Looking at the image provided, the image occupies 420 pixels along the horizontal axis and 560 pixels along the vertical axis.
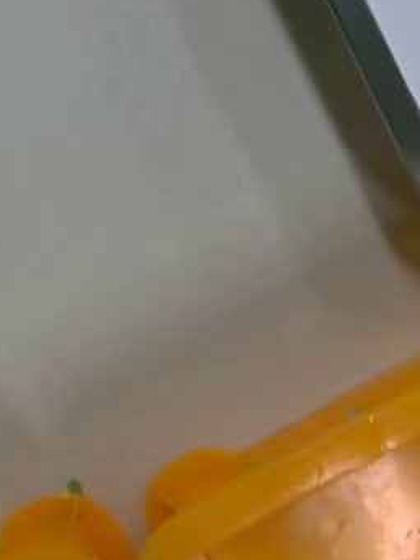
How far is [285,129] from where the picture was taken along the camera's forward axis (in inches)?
10.28

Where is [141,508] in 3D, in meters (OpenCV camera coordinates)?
(-0.028, 0.094, 0.257)

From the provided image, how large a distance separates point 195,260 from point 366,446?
99 mm

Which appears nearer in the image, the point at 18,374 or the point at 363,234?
the point at 18,374

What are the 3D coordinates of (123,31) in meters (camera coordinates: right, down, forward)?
(-0.032, -0.092, 0.250)

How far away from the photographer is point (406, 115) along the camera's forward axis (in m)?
0.243

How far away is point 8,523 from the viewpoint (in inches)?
9.72

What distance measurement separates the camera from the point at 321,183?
264 millimetres

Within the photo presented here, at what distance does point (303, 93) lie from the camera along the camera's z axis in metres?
0.262

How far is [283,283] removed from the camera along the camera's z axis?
0.864 ft

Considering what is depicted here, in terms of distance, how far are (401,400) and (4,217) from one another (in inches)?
6.13

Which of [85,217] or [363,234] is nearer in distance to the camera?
[85,217]

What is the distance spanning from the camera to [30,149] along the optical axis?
24.4 cm

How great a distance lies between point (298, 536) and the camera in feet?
0.876

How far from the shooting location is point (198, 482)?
0.253 meters

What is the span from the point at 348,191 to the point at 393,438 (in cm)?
10.6

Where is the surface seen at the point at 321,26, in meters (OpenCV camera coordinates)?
(0.042, -0.096, 0.262)

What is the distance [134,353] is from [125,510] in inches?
2.58

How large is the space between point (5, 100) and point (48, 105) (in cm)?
1.5
